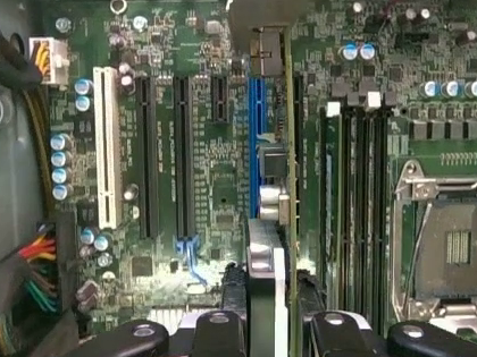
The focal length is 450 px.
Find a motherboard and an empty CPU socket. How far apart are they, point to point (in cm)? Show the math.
Motherboard: pixel (202, 153), depth: about 25.0 cm
Empty CPU socket: pixel (457, 248), depth: about 25.8 cm
Gap in the image plane: about 15.7 cm
Depth gap = 25.8 - 25.0 = 0.8 cm
Distance = sqrt(gap in the image plane^2 + depth gap^2) = sqrt(15.7^2 + 0.8^2) = 15.7 cm
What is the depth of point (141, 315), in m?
0.26
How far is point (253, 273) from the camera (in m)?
0.13
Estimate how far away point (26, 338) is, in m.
0.20
